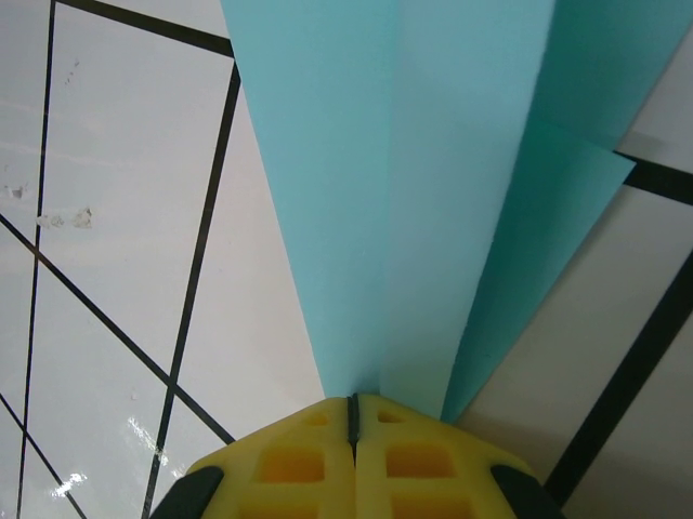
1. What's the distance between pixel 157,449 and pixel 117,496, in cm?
That's roughly 4.2 cm.
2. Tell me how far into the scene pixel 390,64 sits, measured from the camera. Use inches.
Roughly 3.2 in.
